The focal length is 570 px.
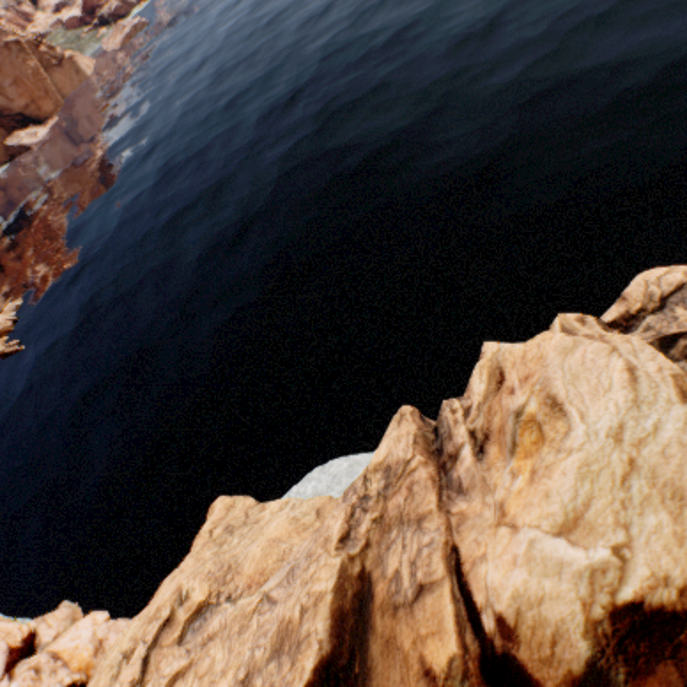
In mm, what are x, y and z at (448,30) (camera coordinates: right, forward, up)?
(9422, 51532, 28785)

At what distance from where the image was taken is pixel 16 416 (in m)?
43.9

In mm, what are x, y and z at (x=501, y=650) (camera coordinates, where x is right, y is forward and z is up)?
(2294, 8880, -4524)

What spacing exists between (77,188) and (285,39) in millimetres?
32383

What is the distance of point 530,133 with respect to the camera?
125 ft

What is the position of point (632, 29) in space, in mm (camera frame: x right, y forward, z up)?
(19961, 40310, 22056)

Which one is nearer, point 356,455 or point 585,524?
point 585,524

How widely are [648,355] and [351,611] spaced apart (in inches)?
302

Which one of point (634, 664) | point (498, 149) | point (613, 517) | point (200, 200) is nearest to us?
point (634, 664)

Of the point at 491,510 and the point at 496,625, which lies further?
the point at 491,510

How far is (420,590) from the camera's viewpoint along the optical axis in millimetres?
10532

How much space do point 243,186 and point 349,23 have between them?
26691 mm

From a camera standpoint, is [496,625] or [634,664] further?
[496,625]

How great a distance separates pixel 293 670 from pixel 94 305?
147ft

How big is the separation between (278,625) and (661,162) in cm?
3162

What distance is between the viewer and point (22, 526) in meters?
36.1

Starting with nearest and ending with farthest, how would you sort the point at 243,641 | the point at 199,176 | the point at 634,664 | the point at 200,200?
the point at 634,664
the point at 243,641
the point at 200,200
the point at 199,176

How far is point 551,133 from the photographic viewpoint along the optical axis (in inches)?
1469

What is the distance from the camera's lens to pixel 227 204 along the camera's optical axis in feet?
164

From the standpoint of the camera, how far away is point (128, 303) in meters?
47.0

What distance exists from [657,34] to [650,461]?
4088 cm

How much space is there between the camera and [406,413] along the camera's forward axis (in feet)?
58.1

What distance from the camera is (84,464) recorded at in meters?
37.1
